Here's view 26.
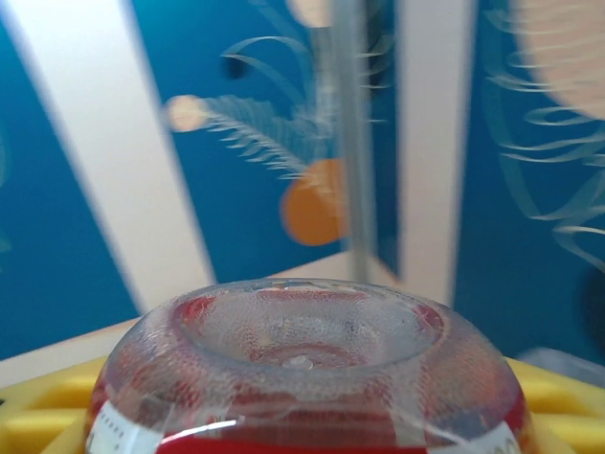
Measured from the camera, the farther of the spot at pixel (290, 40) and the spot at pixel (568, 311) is the spot at pixel (290, 40).
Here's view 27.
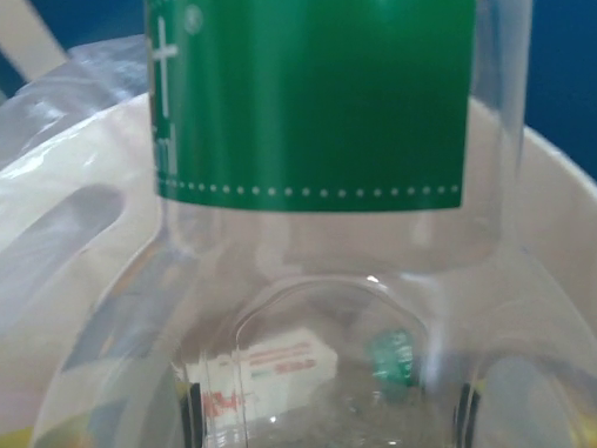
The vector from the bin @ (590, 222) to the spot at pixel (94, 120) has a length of 20 centimetres.
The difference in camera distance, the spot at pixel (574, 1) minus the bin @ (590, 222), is 3 centimetres.
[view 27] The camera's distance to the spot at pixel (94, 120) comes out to 21 centimetres.
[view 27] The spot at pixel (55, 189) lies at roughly 21 centimetres from the camera.
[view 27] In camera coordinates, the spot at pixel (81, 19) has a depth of 34 centimetres.
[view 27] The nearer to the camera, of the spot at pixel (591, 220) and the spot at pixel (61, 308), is the spot at pixel (591, 220).
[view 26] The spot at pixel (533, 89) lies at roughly 29 centimetres from the camera.
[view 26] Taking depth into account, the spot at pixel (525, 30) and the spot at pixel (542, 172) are 11 centimetres apart.
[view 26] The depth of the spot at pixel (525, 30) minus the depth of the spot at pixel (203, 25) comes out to -20 centimetres.
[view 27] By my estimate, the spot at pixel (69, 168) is 21 centimetres from the camera.
